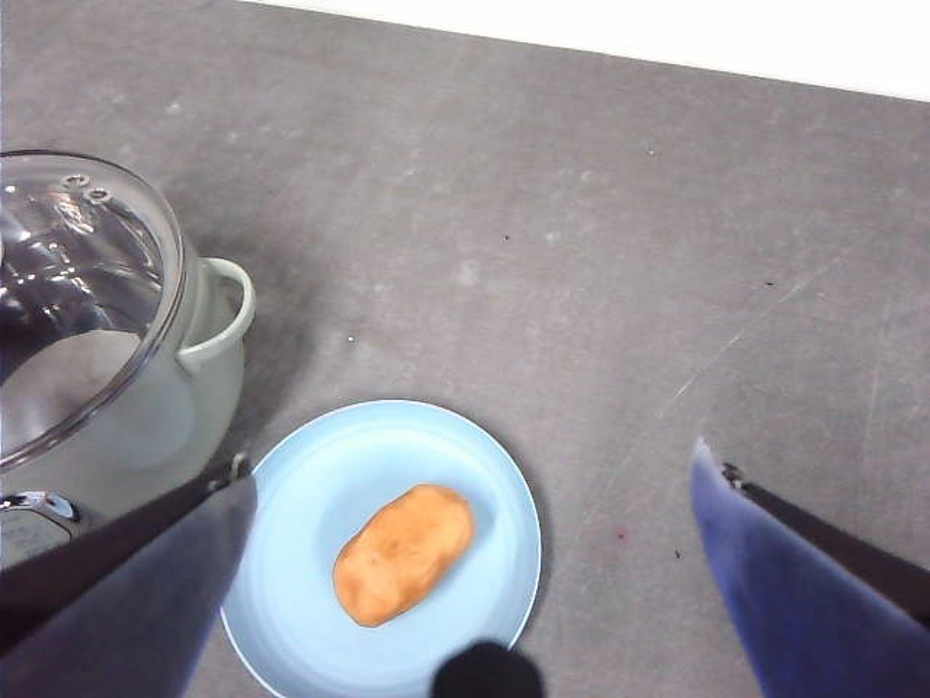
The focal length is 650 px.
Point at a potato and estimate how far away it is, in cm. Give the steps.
Position in the image: (403, 554)
Edges: (344, 611), (460, 494)
Size in pixels = √((460 - 344)² + (611 - 494)²) = 165 px
True size ≈ 9.3 cm
Depth = focal length × true size / size in pixels = 650 × 9.3 / 165 = 36.6 cm
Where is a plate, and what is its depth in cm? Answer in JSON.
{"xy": [305, 496], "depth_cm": 44.4}
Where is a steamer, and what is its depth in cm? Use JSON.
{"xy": [160, 407], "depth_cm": 37.9}
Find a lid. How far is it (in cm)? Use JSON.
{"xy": [71, 290], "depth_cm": 46.7}
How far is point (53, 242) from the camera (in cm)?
44.0
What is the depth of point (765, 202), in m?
0.60
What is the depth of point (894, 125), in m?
0.66
